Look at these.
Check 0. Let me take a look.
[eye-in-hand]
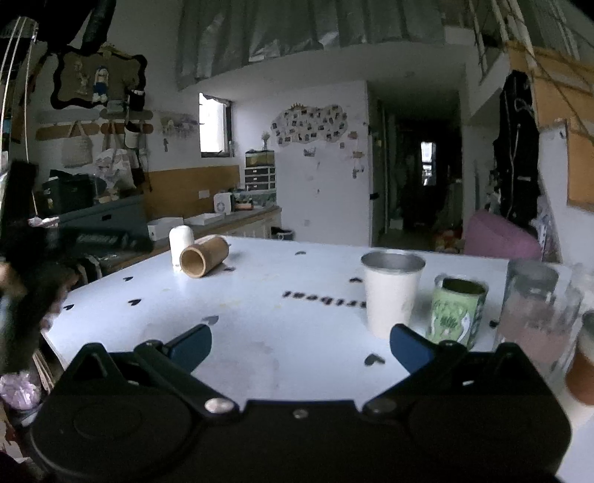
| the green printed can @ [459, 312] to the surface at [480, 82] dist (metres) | 1.8 |
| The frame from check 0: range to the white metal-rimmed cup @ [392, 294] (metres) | 0.3 |
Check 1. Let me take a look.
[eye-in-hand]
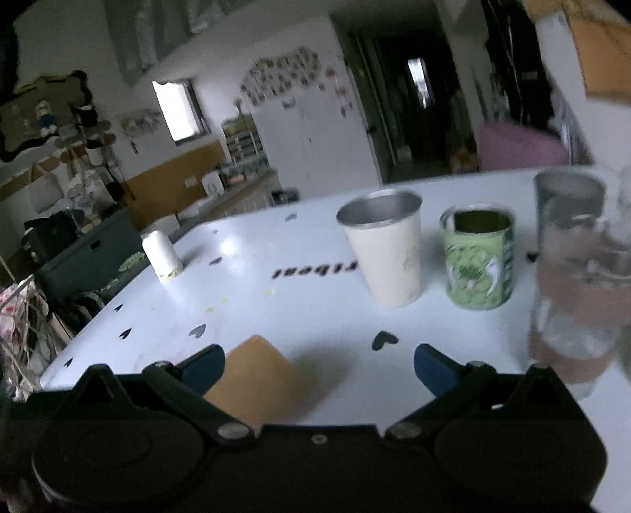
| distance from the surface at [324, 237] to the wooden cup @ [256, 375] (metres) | 0.3 |
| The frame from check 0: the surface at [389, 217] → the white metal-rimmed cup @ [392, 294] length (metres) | 4.0 |
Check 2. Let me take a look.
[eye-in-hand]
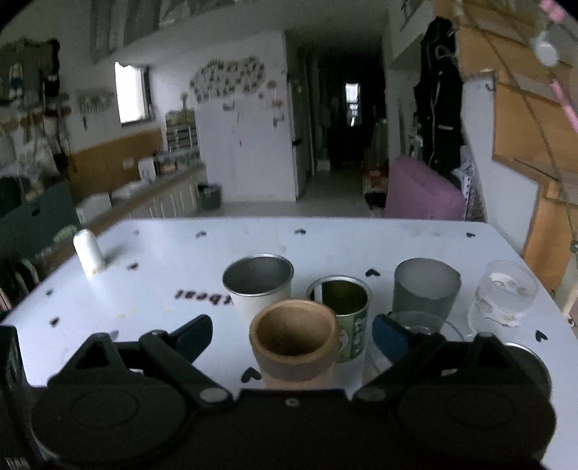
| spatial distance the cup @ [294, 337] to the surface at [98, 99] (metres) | 2.9 |
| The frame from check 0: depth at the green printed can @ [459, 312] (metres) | 0.3 |
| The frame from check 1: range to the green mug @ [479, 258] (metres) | 0.2 |
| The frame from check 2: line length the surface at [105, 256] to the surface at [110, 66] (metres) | 2.6 |
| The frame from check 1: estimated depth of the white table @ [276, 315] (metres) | 0.3 |
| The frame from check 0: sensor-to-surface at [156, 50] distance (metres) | 1.8 |
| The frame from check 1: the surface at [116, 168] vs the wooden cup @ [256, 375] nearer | wooden cup @ [256, 375] |
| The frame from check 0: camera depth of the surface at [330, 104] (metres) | 2.6 |
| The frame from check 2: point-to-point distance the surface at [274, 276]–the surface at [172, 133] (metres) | 3.0 |
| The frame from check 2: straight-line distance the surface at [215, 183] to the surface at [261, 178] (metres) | 0.6 |
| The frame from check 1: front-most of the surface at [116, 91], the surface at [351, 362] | surface at [351, 362] |
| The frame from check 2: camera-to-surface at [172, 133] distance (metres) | 2.6 |
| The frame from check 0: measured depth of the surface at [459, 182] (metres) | 3.0 |
